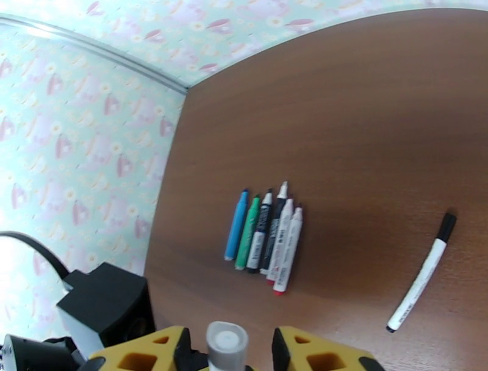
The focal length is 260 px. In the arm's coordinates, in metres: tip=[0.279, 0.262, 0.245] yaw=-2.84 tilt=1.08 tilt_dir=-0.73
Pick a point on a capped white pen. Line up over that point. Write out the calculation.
Capped white pen: pixel (420, 280)
Where the gripper would land: (243, 333)
Gap right in the picture ≈ 0.053 m
Gap up in the picture ≈ 0.016 m
Picture right, in the arm's axes = (cos(yaw), sin(yaw)) = (cos(-2.84), sin(-2.84)) = (-0.955, -0.297)
Picture up, in the arm's axes = (-sin(yaw), cos(yaw)) = (0.297, -0.955)
Move = gap right × picture right + gap up × picture up = 0.053 × (-0.955, -0.297) + 0.016 × (0.297, -0.955) = (-0.046, -0.031) m
Target = tip + move = (0.279, 0.262) + (-0.046, -0.031) = (0.233, 0.231) m
Distance to move = √((-0.046)² + (-0.031)²) = 0.055 m
Lined up already (within 0.02 m)? 0.055 ≥ 0.02, so no
